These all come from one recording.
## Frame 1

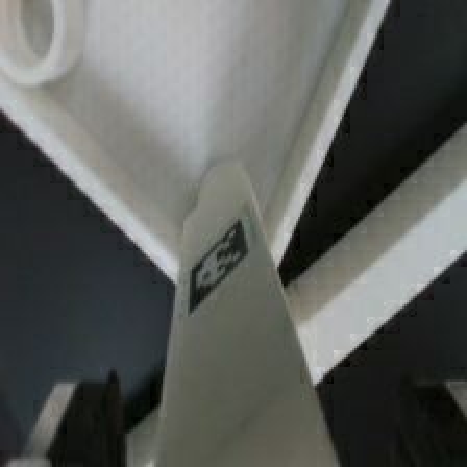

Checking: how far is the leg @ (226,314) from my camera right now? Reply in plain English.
Around 80 millimetres.
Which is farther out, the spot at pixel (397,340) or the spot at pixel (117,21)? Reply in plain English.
The spot at pixel (397,340), by depth.
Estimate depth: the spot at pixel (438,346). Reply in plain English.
Maybe 213 millimetres.
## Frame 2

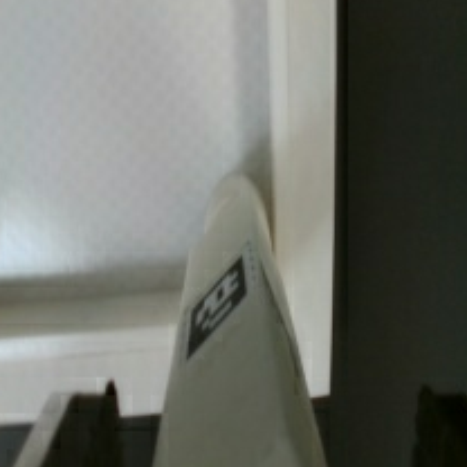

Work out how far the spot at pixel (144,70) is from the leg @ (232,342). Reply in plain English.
Best guess: 117 millimetres.
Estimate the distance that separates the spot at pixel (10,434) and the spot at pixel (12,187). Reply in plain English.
It's about 87 millimetres.
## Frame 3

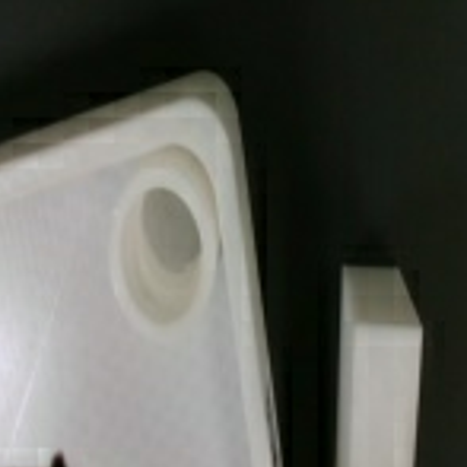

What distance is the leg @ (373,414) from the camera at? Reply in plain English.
About 160 millimetres from the camera.
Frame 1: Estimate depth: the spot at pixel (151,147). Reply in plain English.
Its depth is about 174 millimetres.
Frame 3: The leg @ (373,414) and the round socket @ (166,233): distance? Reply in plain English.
Best guess: 78 millimetres.
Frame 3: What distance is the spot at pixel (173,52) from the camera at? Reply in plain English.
Maybe 173 millimetres.
